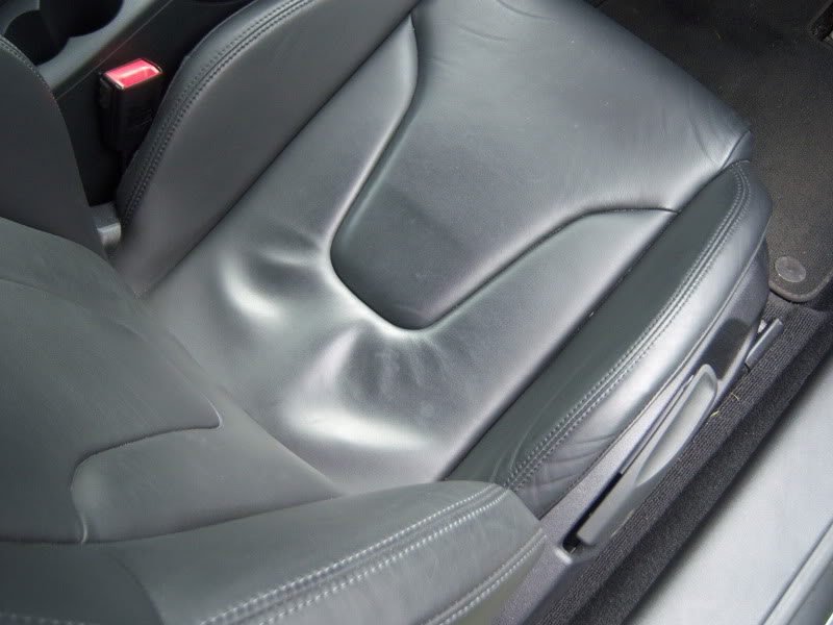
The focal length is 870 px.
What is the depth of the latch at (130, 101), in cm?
83.0
